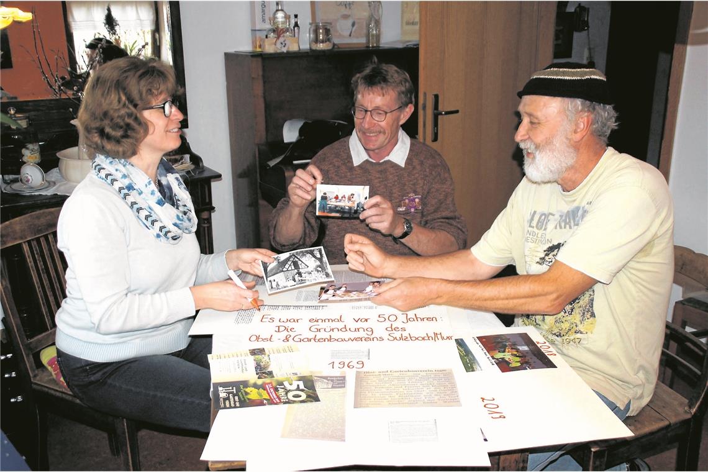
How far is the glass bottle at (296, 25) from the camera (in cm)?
353.1
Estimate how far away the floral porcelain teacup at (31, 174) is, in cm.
271.5
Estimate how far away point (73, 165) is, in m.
2.78
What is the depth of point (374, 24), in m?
3.74
